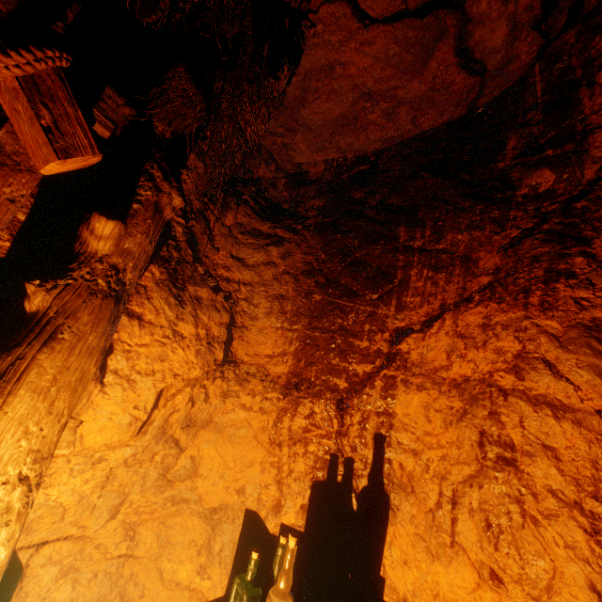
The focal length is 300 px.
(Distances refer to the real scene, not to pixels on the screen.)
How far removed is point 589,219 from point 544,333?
72 cm

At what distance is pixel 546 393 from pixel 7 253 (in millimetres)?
2552

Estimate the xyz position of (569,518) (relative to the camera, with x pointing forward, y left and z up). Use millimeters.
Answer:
(1198, -1069, -867)

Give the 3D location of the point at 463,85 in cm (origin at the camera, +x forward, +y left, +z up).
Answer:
(223, -120, 160)

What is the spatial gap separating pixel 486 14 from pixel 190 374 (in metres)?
3.00

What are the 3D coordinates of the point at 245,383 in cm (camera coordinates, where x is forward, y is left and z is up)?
(255, 47, -70)

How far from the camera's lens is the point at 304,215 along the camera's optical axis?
122 inches

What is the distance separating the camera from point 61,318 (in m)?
1.13

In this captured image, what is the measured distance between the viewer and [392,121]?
104 inches

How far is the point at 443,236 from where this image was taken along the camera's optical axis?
7.51ft

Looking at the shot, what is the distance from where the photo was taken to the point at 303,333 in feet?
8.41

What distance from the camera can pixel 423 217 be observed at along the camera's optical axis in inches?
96.3

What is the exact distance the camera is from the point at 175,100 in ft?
4.78

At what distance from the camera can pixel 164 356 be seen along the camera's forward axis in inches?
81.9

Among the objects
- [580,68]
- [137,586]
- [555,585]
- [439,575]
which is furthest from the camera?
[137,586]

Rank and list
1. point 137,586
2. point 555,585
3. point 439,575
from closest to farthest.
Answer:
point 555,585
point 439,575
point 137,586

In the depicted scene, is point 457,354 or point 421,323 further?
point 421,323

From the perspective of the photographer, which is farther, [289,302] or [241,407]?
[289,302]

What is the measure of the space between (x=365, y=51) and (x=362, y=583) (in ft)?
11.4

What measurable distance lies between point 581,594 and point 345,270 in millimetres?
2187

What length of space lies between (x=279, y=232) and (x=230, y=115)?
4.36 ft

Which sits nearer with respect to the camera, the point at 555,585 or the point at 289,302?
the point at 555,585

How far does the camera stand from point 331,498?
6.68 feet
